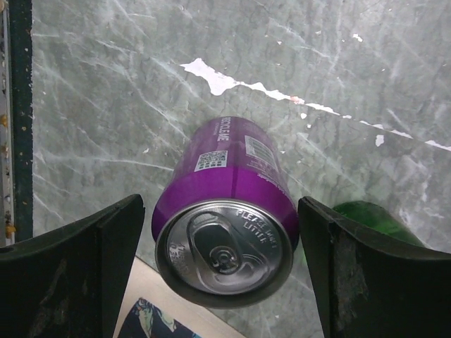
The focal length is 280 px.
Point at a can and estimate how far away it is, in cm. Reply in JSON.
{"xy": [226, 229], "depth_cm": 10.2}
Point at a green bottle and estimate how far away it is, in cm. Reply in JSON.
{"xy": [368, 214], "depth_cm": 20.3}
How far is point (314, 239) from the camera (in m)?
0.11
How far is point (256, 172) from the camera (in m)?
0.11
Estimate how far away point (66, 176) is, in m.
0.23
